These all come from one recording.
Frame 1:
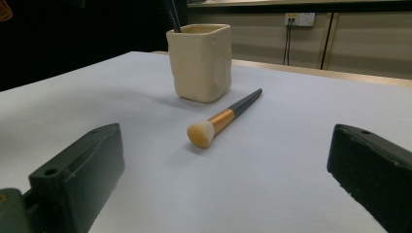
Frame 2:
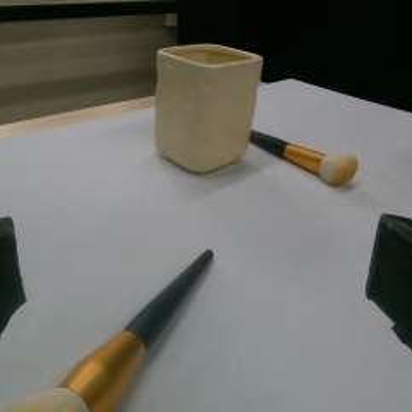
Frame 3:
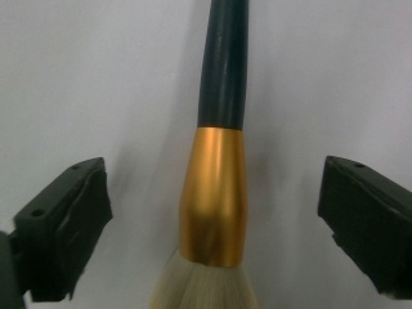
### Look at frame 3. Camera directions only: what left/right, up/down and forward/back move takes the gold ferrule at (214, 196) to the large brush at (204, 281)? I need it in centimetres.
Left by 0.4 centimetres; down by 2.7 centimetres; back by 0.4 centimetres

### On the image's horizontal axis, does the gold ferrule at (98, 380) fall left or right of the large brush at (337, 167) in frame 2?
Left

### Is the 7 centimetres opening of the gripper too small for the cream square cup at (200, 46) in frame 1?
Yes

